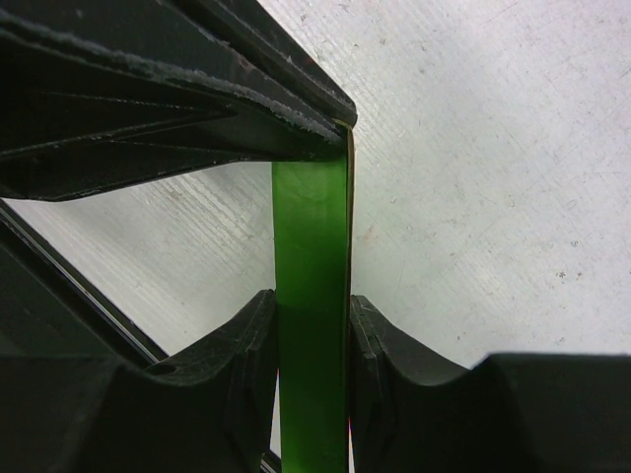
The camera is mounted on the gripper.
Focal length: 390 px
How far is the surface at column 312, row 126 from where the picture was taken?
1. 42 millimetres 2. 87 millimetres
2.
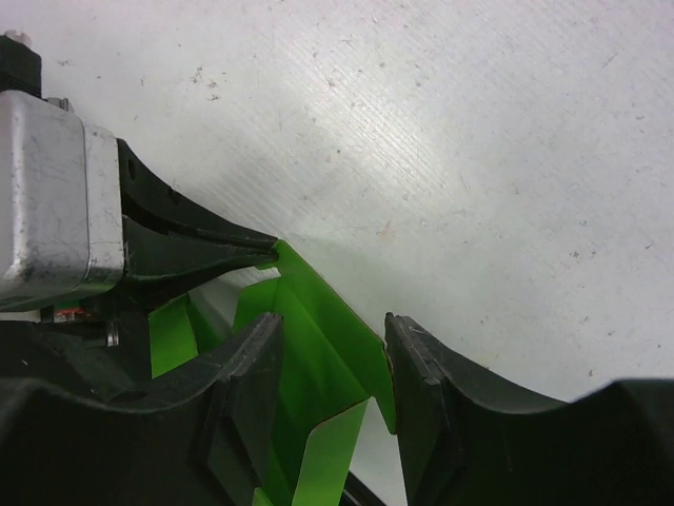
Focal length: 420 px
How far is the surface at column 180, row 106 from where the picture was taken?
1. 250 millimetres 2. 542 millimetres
1.
